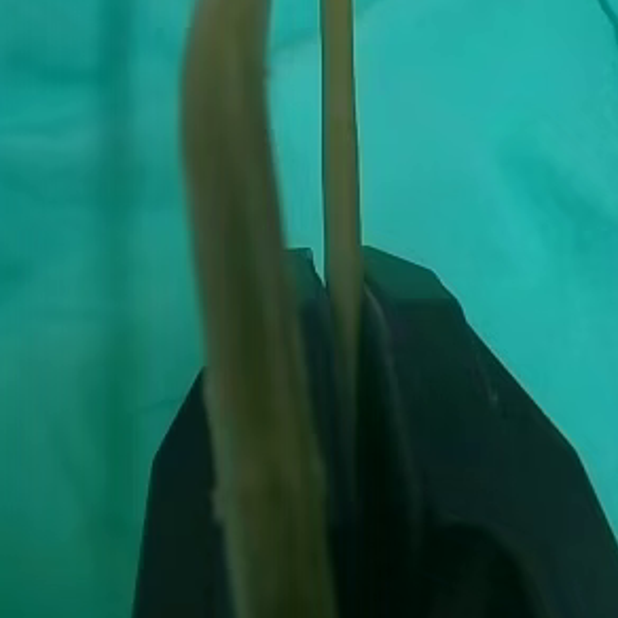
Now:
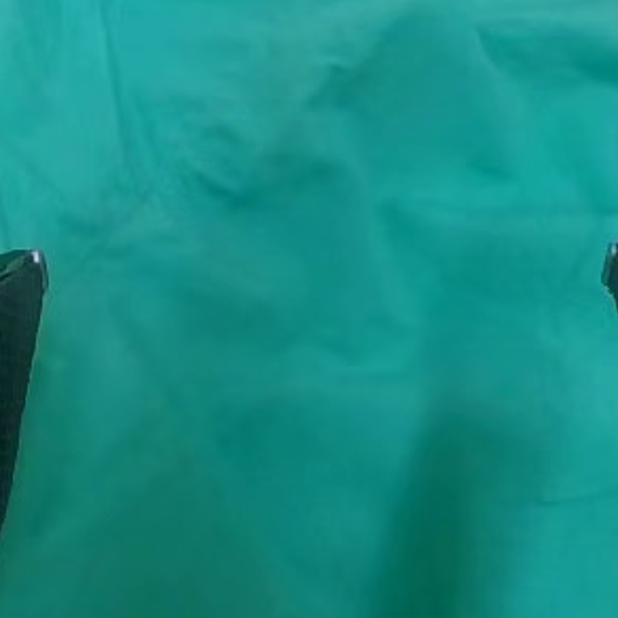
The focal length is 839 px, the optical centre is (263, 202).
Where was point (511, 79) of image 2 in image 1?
out of view
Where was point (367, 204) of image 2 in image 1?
out of view
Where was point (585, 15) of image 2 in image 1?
out of view
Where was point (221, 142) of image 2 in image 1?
out of view
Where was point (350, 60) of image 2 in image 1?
out of view
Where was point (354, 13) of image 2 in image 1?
out of view
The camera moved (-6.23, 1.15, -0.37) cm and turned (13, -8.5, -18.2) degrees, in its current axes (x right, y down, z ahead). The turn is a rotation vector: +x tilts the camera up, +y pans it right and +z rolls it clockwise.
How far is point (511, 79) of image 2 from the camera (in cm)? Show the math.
Match in image 1: out of view, so can't triangulate
Depth by eye: about 19.0 cm
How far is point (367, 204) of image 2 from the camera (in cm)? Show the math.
Match in image 1: out of view, so can't triangulate
Depth by eye: about 17.2 cm
